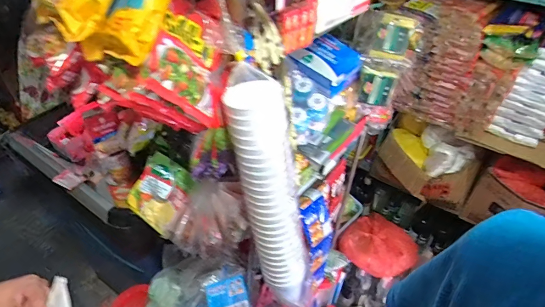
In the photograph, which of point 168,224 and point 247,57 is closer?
point 247,57

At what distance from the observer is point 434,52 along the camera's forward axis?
3.254 ft

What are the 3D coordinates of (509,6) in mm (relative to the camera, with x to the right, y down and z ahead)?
(555, -344, 829)

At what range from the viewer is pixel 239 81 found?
1.545ft

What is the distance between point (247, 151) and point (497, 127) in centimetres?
88.8

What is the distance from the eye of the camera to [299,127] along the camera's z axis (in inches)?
27.70

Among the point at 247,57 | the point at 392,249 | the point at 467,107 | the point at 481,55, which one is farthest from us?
the point at 392,249

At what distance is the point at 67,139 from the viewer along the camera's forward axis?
1.018 m

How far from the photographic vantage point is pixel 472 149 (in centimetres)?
115.0

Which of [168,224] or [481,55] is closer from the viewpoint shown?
[168,224]

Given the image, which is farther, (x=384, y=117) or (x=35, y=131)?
(x=35, y=131)

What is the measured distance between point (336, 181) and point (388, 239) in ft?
1.469

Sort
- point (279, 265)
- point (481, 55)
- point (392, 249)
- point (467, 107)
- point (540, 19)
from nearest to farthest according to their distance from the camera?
point (279, 265) → point (540, 19) → point (481, 55) → point (467, 107) → point (392, 249)

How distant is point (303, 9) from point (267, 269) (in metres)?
0.460

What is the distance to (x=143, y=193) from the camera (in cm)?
65.1

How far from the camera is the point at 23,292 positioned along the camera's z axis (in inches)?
18.33

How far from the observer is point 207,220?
62.2 cm

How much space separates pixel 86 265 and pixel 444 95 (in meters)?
1.774

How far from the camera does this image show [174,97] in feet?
1.377

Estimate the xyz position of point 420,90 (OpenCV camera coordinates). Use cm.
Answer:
(45.4, -19.2, 108.8)

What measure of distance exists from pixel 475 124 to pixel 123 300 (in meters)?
1.161

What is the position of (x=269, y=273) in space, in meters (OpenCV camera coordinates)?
(-0.004, 0.210, 0.621)

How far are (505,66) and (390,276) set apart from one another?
76.4 centimetres
